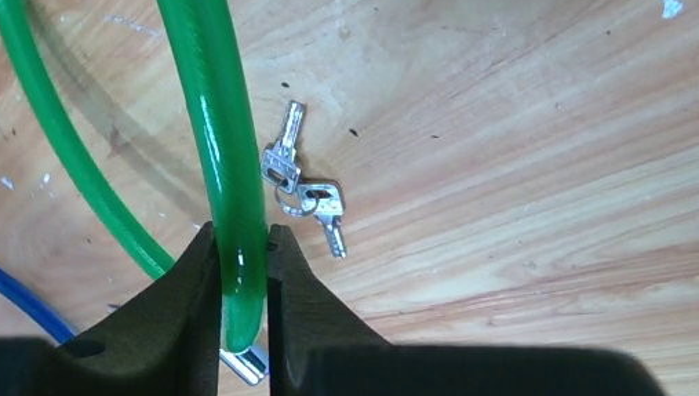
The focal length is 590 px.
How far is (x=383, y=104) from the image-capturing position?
8.00 inches

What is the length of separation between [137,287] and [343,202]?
17.7 centimetres

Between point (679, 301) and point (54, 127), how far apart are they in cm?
25.3

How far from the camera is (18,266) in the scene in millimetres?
403

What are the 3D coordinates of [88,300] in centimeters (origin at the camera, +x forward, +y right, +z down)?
(38.9, -17.8, 7.0)

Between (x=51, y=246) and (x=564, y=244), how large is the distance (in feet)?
0.995

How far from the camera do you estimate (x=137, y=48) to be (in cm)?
22.7

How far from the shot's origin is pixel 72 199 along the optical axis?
317 mm

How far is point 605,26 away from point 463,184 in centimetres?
7.0

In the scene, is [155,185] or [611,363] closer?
[611,363]

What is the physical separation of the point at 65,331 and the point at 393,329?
0.275 m

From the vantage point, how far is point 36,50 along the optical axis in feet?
0.788

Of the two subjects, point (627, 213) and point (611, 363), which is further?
point (627, 213)

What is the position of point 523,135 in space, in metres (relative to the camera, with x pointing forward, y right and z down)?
(0.193, 0.054, -0.020)

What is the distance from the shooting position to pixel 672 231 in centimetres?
19.6

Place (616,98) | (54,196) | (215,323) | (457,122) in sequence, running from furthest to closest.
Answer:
1. (54,196)
2. (457,122)
3. (616,98)
4. (215,323)

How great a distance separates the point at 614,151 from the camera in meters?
0.186

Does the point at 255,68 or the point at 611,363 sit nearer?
the point at 611,363

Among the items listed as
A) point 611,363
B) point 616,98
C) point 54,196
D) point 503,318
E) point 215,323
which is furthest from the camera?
point 54,196

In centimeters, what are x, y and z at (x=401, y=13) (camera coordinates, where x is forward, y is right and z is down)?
(18.0, 1.5, -5.6)

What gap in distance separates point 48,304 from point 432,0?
37.5 centimetres

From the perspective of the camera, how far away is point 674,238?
0.648ft

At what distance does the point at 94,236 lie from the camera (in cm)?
33.2
